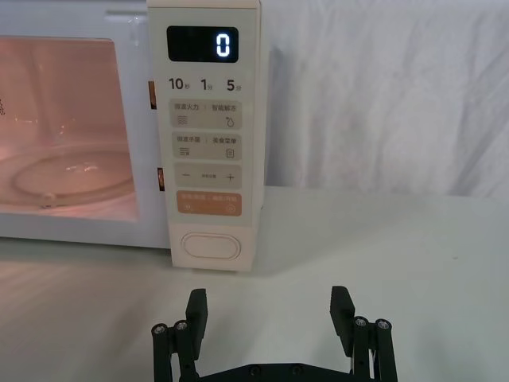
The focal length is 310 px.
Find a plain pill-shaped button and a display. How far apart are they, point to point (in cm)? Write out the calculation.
Plain pill-shaped button: at (211, 246), depth ≈ 30.2 cm
Display: at (203, 44), depth ≈ 22.8 cm
Difference across the image ≈ 16.0 cm
Depth difference = 30.2 - 22.8 = 7.4 cm
Total distance = √(difference across the image² + depth difference²) = √(16.0² + 7.4²) = 17.6 cm
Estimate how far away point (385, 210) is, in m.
0.474
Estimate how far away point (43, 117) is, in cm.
53.0
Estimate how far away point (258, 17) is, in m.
0.219
